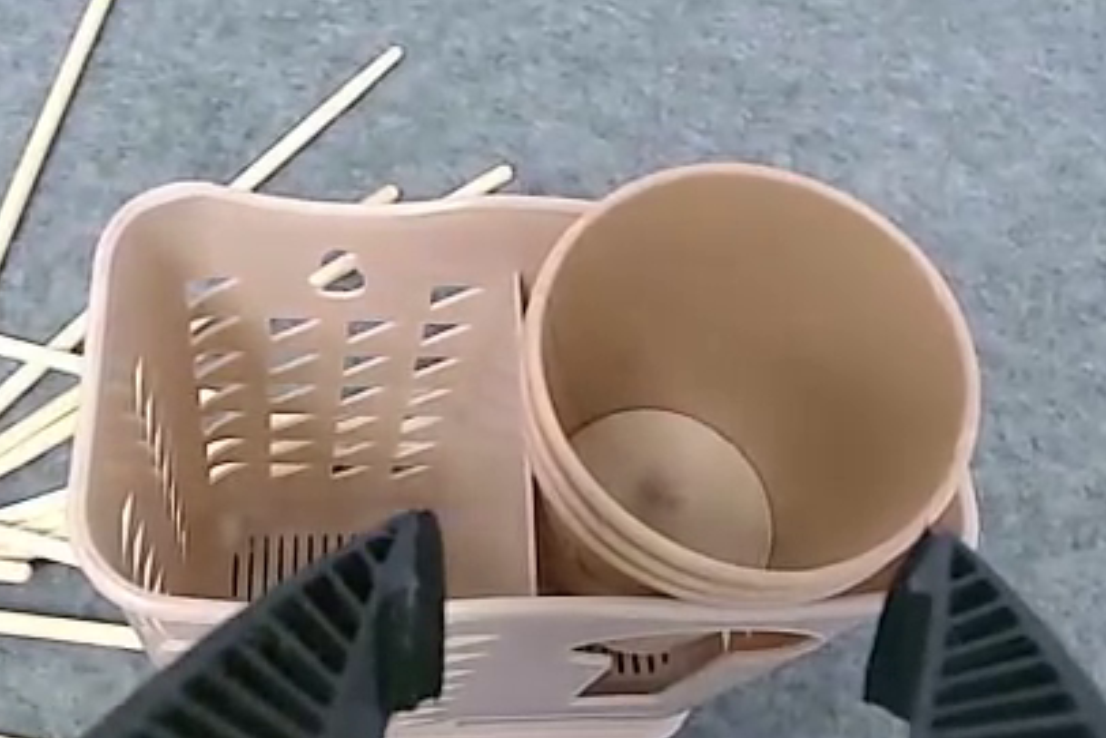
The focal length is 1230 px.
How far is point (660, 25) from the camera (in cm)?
45.1
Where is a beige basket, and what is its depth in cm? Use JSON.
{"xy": [265, 412], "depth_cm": 28.3}
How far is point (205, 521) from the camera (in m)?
0.321
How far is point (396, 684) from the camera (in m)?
0.124
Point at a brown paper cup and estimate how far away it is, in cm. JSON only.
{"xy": [750, 363], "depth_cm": 24.8}
